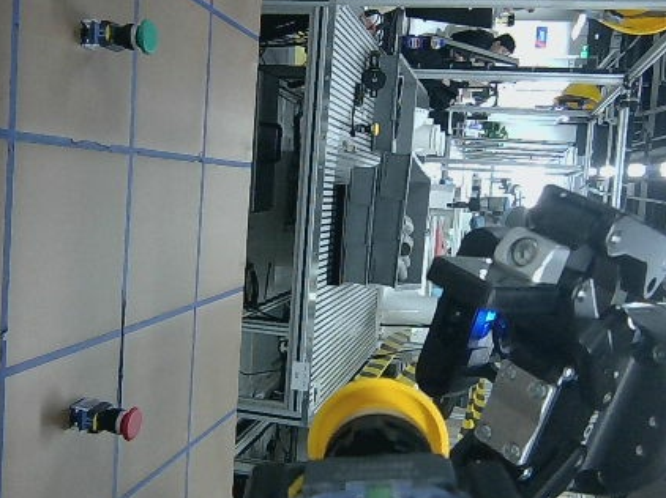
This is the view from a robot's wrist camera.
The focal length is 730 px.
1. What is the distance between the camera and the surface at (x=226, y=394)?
1392 millimeters
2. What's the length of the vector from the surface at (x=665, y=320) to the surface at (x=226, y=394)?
1173 millimeters
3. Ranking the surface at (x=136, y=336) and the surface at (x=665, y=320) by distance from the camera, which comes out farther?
the surface at (x=136, y=336)
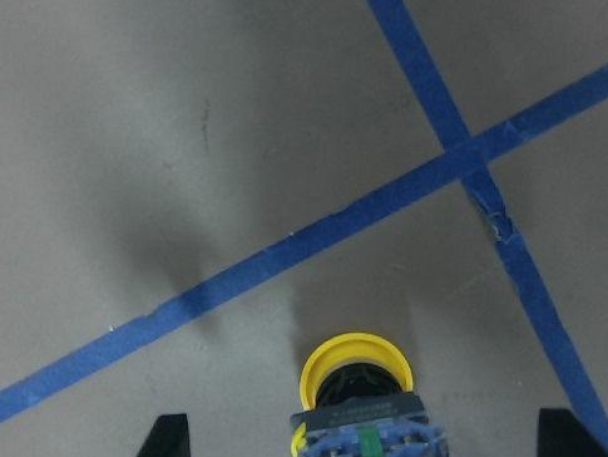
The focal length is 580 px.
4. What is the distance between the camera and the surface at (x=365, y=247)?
199 millimeters
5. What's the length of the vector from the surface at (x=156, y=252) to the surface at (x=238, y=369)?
50 millimeters
